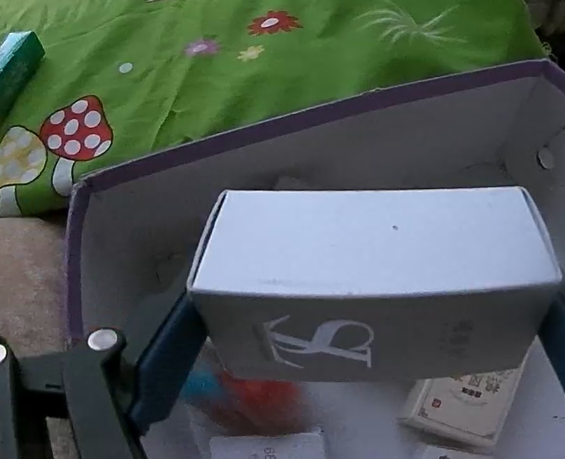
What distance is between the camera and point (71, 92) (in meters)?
0.259

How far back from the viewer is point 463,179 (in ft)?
1.014

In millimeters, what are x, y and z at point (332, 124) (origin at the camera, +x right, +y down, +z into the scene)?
(27, -57, 229)

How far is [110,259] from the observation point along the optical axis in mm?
236

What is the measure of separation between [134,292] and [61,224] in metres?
0.060

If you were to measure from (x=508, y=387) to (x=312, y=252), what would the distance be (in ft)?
0.579

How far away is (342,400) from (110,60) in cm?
26.7

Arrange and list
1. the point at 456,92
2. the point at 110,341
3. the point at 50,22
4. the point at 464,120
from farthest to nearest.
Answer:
the point at 50,22 > the point at 464,120 > the point at 456,92 > the point at 110,341

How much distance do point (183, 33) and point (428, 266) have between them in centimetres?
25.3

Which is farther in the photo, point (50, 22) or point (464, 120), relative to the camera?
point (50, 22)

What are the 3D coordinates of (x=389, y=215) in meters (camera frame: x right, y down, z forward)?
(0.025, -0.003, 0.101)

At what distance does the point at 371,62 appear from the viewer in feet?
0.764

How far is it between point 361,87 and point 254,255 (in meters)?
0.164

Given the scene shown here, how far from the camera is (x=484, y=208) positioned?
0.098 m

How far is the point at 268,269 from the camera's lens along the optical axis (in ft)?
0.309

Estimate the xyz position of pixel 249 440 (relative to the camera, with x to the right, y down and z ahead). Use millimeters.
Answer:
(-24, 122, 229)

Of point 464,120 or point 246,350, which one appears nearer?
point 246,350

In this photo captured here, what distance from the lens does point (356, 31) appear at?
0.247 meters

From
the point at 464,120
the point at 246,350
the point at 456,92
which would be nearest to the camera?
the point at 246,350

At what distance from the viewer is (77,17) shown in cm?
30.3

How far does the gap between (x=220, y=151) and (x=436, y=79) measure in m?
0.126

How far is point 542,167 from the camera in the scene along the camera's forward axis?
0.885ft

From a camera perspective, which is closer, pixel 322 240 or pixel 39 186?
pixel 322 240
